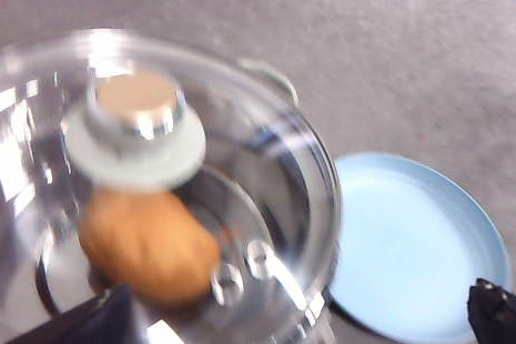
(1) If you faced the camera, which of your ears, right or left, would be nearer to the plate @ (x=418, y=240)?
[A] right
[B] left
Solution: [B]
(2) Suppose the left side of the image were blacked out. Would the orange-brown oval potato be hidden?
[A] no
[B] yes
Solution: [B]
(3) Would panning the wrist camera slightly left bring the orange-brown oval potato nearer the image centre?
[A] no
[B] yes
Solution: [B]
